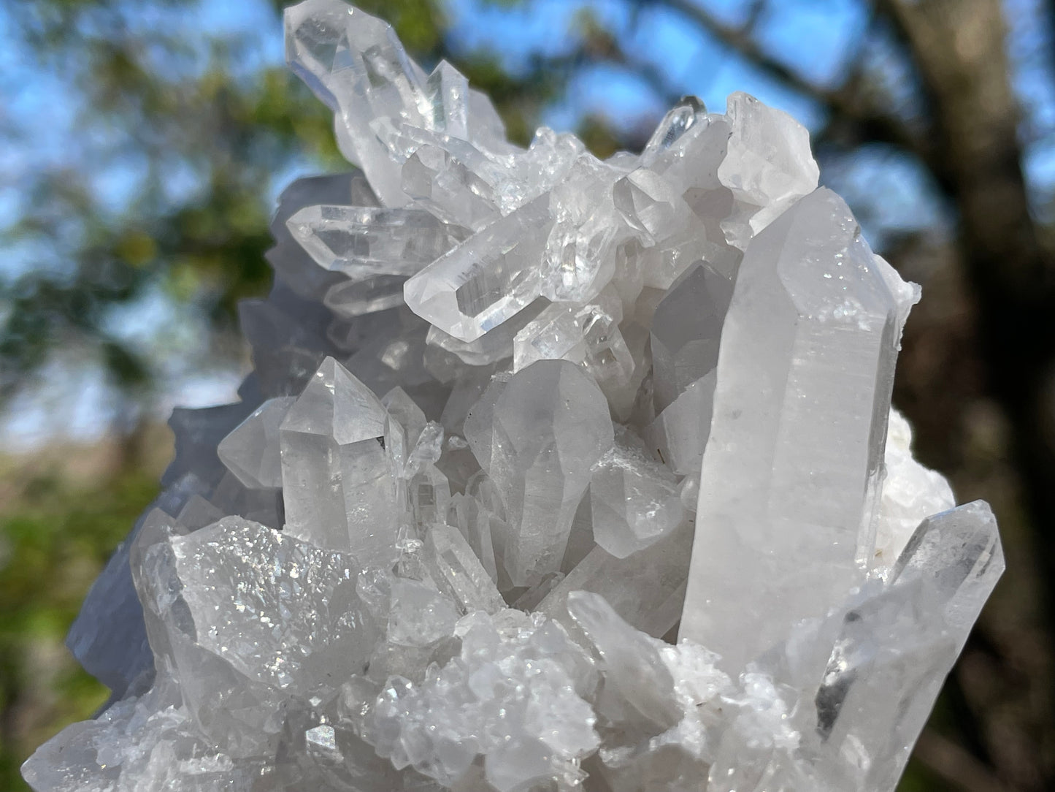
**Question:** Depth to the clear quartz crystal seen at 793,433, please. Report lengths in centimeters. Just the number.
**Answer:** 9.0

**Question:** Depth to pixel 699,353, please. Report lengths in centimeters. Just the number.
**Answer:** 10.5

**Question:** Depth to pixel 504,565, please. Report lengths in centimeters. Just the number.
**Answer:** 10.6

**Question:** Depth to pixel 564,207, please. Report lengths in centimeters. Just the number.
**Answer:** 10.9

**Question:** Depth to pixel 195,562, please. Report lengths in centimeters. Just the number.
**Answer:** 9.4

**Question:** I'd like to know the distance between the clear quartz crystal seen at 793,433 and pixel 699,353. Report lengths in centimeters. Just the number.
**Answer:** 1.8

